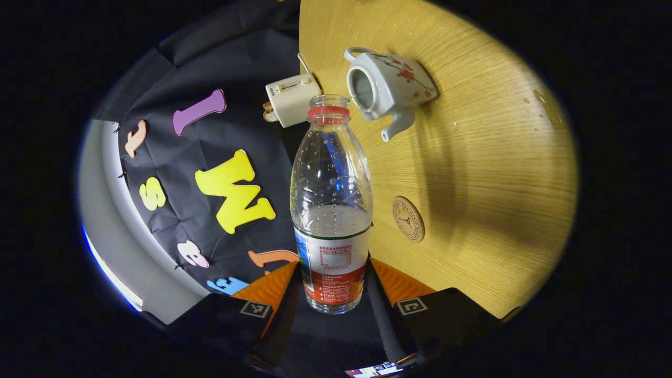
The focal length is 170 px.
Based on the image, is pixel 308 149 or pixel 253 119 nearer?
pixel 308 149

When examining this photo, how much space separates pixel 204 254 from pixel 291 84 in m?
1.009

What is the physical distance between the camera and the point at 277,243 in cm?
69.5

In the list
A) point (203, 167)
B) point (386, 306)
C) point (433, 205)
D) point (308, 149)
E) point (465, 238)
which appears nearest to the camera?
point (386, 306)

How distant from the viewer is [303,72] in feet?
1.535

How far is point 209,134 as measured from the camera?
1.835ft

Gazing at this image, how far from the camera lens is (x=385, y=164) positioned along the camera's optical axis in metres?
0.322

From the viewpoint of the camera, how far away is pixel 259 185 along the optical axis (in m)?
0.637

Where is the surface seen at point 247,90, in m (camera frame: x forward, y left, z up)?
(0.538, 0.394, 0.518)

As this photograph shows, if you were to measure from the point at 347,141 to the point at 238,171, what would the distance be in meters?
0.659

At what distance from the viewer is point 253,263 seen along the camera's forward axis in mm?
716

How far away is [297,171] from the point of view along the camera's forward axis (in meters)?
0.102

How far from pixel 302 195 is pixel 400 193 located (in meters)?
0.256

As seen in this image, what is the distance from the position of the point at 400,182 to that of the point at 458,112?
193 millimetres

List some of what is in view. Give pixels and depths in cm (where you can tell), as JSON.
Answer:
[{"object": "toaster", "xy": [292, 97], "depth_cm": 38.2}, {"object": "pot", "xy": [388, 86]}, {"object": "coaster", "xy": [408, 218], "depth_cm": 31.6}, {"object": "bottle", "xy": [331, 209], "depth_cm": 9.6}]

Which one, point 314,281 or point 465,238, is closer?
point 314,281

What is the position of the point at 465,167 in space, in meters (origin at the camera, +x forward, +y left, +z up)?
(0.139, -0.141, 0.031)

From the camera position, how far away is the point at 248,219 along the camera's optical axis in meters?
0.649
